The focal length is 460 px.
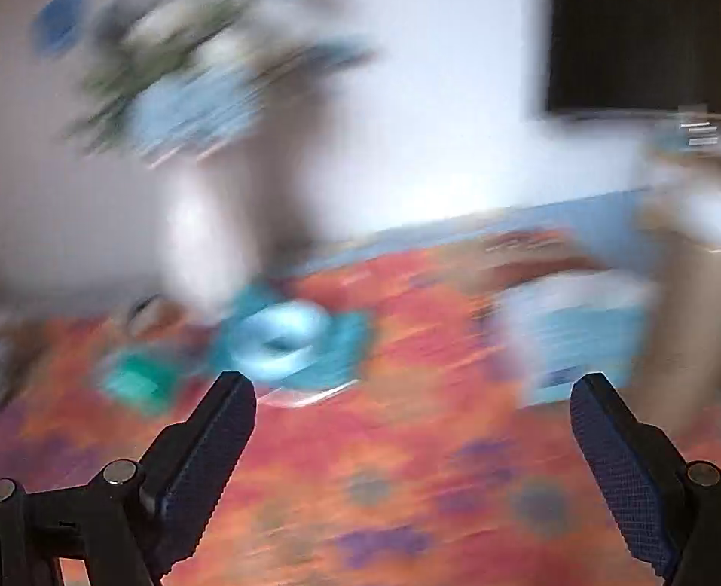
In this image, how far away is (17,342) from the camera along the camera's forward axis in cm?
38.5

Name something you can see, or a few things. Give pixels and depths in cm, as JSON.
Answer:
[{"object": "orange-and-pink flowered cloth-covered table", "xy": [383, 510], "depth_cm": 26.1}, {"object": "teal cloth", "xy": [347, 347], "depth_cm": 37.6}]

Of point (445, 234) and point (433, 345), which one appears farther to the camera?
point (445, 234)

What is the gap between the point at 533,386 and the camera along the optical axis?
31.5 cm

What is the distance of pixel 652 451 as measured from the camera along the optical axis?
0.074 meters

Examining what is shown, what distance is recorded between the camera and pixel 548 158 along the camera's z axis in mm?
589

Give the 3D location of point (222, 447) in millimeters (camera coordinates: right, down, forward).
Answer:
(-31, 34, 96)

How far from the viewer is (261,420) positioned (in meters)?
0.326

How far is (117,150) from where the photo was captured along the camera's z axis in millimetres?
433

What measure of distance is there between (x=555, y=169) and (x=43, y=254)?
2.262 feet

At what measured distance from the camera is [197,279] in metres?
0.392

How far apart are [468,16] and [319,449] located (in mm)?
478

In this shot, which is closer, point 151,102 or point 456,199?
point 151,102

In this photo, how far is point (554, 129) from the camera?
0.567 metres

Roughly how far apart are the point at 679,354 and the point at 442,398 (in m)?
0.172

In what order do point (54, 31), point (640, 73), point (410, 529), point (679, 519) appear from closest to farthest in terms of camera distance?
point (679, 519) < point (410, 529) < point (54, 31) < point (640, 73)

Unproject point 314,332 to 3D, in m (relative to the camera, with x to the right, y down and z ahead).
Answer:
(-0.038, 0.033, 0.385)

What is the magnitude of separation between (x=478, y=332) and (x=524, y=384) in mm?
72
